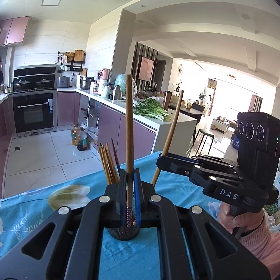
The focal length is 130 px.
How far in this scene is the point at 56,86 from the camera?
6.274ft

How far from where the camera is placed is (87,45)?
2126 mm

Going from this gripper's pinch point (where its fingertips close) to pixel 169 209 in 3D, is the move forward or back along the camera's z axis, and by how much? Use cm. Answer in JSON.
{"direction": "back", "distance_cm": 6.3}

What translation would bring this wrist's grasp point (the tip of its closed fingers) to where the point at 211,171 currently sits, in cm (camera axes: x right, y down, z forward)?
(9.2, 0.1, 0.1)

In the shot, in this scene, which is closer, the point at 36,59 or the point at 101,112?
the point at 101,112

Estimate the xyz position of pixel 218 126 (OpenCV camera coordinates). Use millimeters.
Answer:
(2811, -459, 4106)

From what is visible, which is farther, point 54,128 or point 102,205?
point 54,128

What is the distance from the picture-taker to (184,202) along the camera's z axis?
38.0 cm

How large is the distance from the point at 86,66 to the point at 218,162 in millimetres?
2833

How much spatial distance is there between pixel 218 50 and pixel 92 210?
3917 mm

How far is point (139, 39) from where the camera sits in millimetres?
2638

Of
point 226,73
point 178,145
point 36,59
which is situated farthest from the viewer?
point 226,73

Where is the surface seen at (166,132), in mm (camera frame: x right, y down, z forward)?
(179, -50, 887)

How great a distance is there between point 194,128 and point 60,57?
2.65 meters

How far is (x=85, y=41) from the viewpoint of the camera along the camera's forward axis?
208.2cm

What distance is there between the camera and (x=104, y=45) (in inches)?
65.80

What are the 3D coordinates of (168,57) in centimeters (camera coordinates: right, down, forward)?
(105.9, -291.1, 399.3)

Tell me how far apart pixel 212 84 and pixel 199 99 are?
1.07m

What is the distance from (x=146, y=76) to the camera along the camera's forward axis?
11.912 ft

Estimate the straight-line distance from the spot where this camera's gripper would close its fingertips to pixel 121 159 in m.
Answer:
1.12

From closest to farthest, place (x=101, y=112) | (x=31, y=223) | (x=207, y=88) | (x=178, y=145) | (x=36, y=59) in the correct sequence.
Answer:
(x=31, y=223)
(x=178, y=145)
(x=101, y=112)
(x=36, y=59)
(x=207, y=88)

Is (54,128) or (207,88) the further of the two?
(207,88)

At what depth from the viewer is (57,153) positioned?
1579 mm

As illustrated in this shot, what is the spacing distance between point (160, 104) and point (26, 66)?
2.46 metres

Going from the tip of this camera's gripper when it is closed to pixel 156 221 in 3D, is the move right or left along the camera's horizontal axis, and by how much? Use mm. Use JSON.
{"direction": "right", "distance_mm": 22}

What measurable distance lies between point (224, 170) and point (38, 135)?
2.52m

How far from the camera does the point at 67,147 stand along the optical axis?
1755 mm
